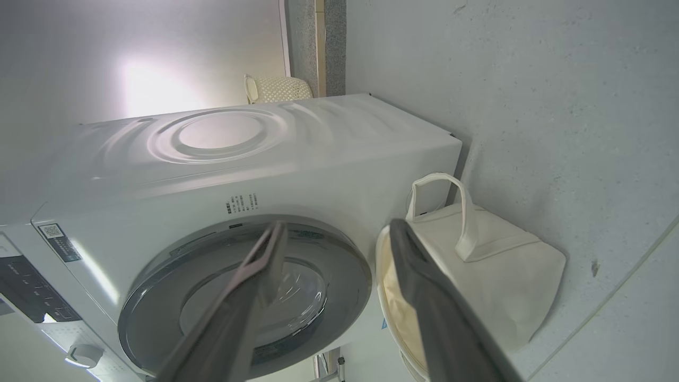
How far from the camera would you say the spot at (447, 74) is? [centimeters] 54.3 centimeters
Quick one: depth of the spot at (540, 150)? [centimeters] 38.7 centimeters
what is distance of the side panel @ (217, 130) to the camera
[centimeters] 52.2 centimeters
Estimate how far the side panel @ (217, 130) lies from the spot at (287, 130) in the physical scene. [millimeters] 139 millimeters
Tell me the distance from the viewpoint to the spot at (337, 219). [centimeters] 48.2 centimeters
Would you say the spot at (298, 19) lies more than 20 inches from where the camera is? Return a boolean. True
